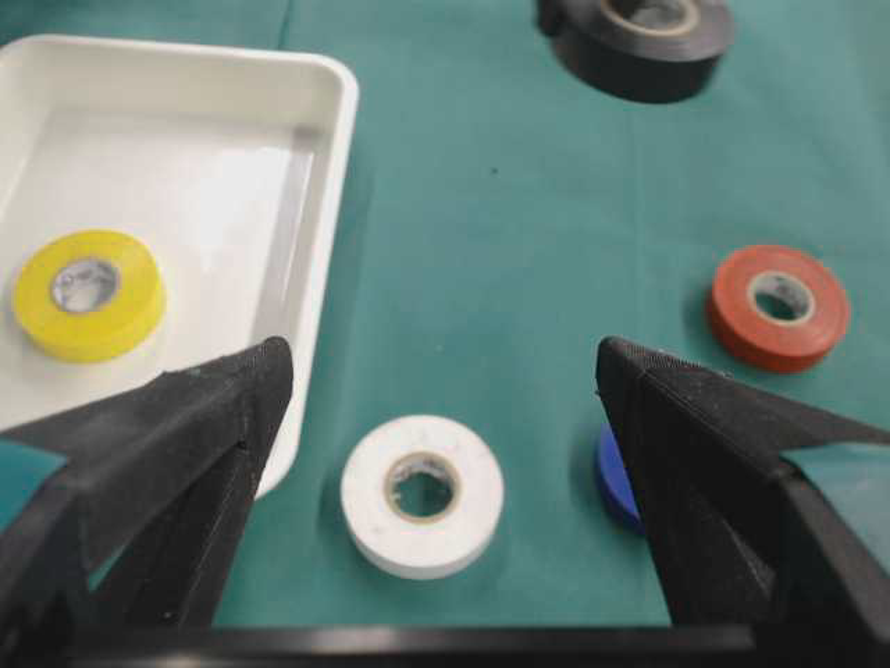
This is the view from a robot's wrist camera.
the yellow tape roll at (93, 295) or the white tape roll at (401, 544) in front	The white tape roll
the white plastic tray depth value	54.3 cm
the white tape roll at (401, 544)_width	7.6 cm
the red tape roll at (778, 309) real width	7.3 cm
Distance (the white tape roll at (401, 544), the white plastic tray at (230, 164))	26.8 cm
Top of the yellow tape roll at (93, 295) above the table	2.3 cm
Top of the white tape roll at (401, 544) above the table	1.8 cm
